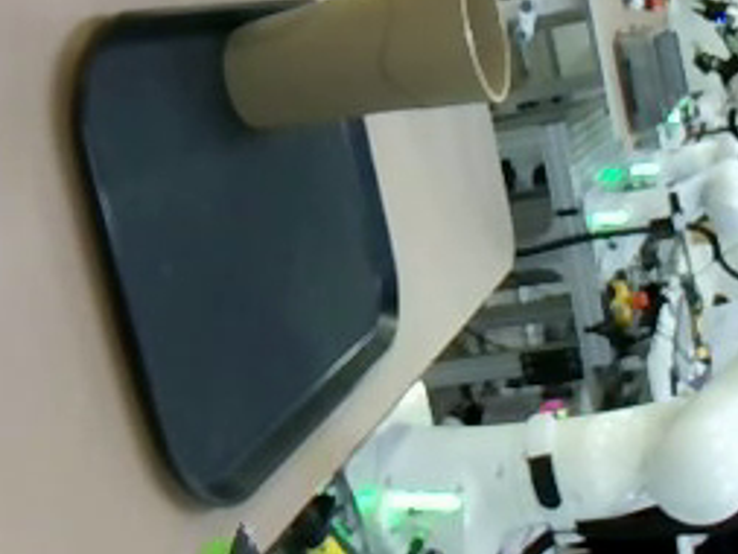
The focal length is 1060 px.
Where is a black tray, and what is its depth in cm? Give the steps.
Location: (243, 240)
Edges: (191, 11), (292, 446)
Size in pixels = √((292 − 191)² + (446 − 11)²) = 447 px
True size ≈ 26.2 cm
Distance = focal length × true size / size in pixels = 1060 × 26.2 / 447 = 62.1 cm
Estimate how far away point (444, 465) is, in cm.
104.8
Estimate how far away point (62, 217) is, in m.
0.462
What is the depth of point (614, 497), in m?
1.015
